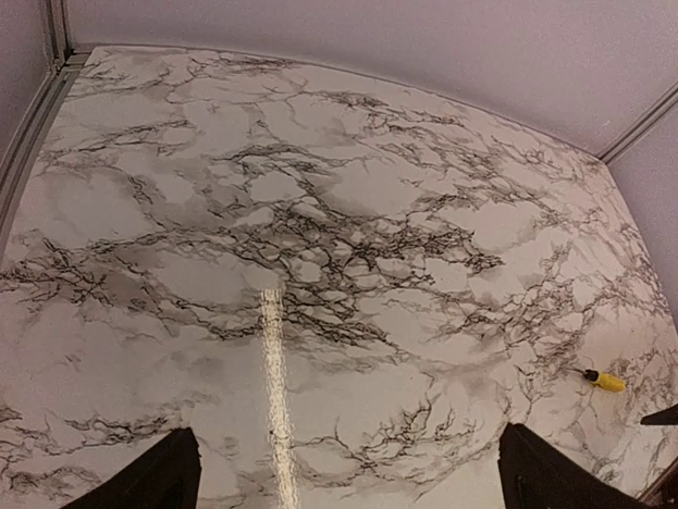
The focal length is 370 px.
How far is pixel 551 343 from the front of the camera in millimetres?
401

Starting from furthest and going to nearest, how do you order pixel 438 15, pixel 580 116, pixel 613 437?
1. pixel 580 116
2. pixel 438 15
3. pixel 613 437

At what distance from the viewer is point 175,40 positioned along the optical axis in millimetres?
438

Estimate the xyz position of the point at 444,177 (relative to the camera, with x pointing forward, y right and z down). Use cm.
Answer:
(47.0, 14.0, -10.2)

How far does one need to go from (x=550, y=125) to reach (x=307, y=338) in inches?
28.03

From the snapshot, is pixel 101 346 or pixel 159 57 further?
pixel 159 57

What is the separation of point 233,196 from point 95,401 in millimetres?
225

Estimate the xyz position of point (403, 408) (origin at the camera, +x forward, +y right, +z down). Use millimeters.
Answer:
(304, 57, 136)

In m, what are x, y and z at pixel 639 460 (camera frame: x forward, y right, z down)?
(0.364, 0.452, 0.309)

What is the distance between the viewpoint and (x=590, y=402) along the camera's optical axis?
38.0cm

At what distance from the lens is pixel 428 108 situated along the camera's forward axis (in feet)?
1.785

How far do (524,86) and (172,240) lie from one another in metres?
0.657

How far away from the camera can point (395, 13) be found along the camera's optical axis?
46.1 cm

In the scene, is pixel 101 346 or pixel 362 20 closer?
pixel 101 346

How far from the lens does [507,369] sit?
36.0 cm

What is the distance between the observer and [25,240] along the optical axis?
9.91 inches

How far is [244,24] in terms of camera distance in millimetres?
448

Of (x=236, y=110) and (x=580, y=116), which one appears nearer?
(x=236, y=110)

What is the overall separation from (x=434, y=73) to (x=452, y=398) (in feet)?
1.681

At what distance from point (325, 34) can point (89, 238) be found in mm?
426

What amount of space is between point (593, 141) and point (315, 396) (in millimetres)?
894

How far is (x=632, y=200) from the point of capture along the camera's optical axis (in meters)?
0.716

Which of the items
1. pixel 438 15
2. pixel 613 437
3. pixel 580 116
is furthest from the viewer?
pixel 580 116
